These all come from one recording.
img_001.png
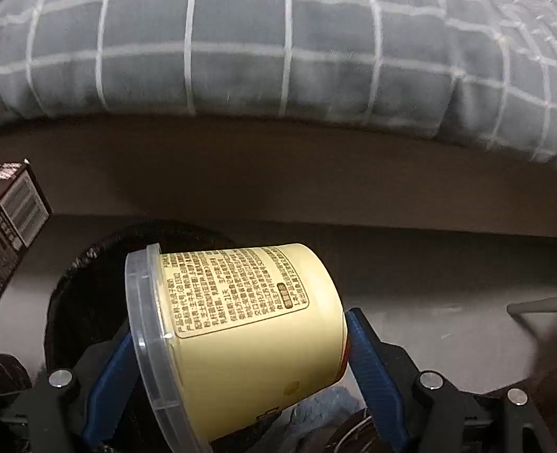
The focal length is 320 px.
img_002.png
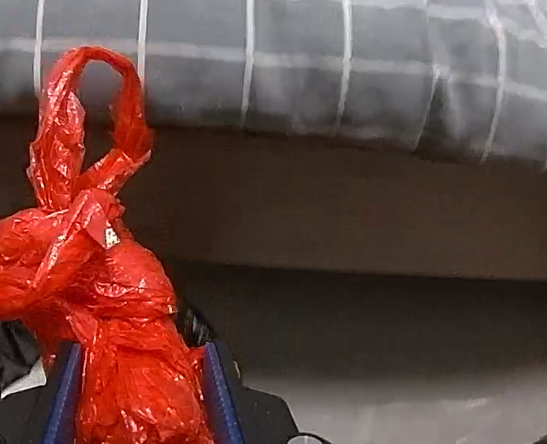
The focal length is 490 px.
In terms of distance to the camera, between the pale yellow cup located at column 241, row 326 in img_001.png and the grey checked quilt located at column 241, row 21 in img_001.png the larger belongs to the grey checked quilt.
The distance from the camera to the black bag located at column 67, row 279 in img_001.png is 308 millimetres.
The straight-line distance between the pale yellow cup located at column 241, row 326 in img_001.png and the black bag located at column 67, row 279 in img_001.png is 315 millimetres.
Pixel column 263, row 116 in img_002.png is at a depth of 232 millimetres.
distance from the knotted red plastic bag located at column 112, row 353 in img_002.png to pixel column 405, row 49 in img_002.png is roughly 199 millimetres
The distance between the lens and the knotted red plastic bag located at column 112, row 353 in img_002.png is 103 millimetres.
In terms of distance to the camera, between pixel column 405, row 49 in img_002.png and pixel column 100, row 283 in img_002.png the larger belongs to pixel column 405, row 49 in img_002.png.
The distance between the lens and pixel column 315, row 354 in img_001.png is 100 millimetres.
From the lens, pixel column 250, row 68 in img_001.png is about 147 millimetres away.
